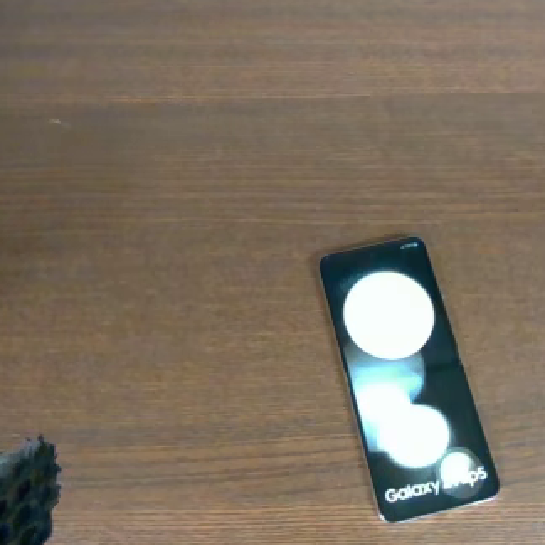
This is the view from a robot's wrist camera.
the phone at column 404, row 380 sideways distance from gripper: right by 2.1 inches
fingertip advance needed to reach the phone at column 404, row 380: 7.8 inches
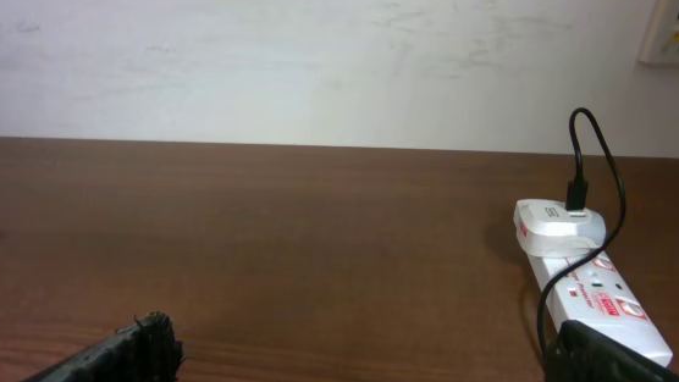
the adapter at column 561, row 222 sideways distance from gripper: right by 6.5 inches
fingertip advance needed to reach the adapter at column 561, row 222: 9.0 inches
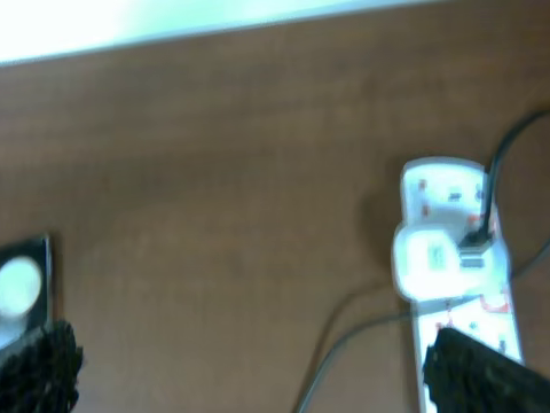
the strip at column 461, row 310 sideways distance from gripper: right by 5.6 inches
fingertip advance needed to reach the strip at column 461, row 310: 5.3 inches
